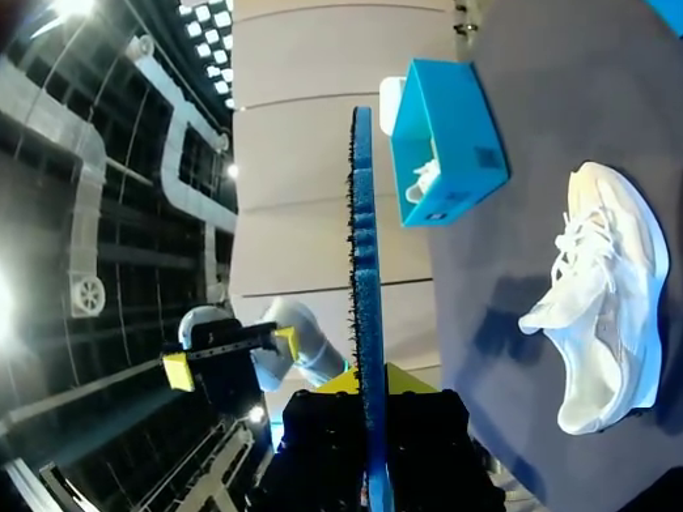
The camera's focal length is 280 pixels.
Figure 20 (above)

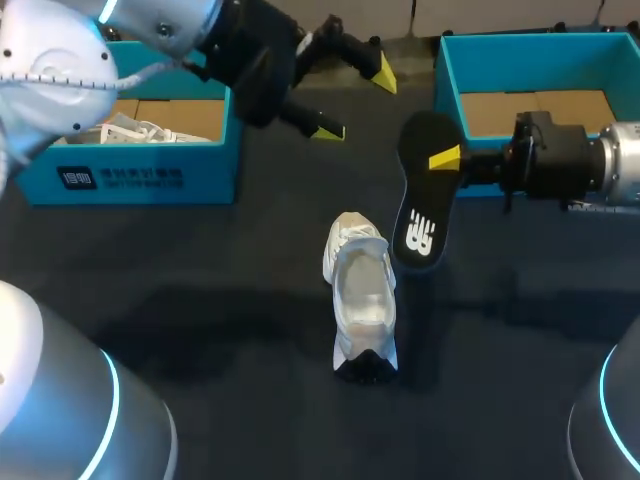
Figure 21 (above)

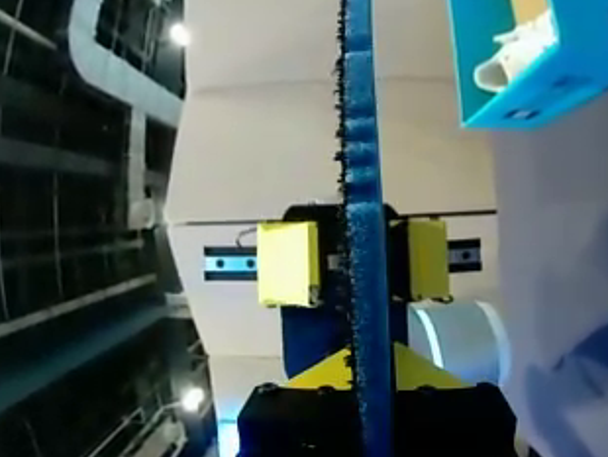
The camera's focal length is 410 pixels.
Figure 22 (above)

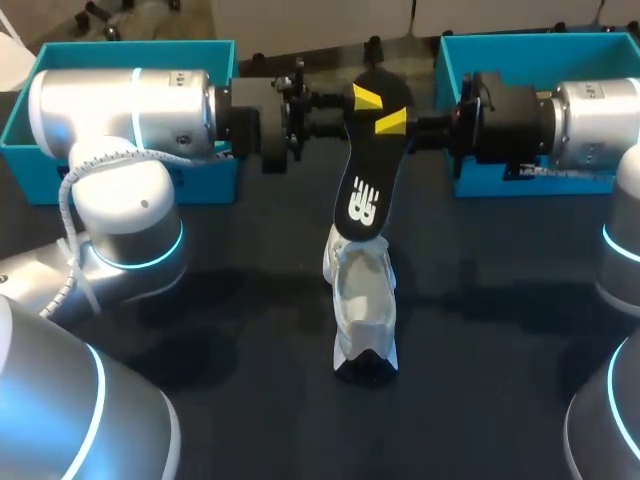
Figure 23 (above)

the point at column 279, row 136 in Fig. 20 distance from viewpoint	1.9 m.
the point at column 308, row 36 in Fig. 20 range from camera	1.6 m.
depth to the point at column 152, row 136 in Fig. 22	6.7 m.
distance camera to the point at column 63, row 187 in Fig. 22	5.1 m.
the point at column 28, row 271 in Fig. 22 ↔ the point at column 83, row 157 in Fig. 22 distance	1.8 m.
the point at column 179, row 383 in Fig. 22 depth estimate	7.1 m.
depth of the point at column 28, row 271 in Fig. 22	4.6 m.
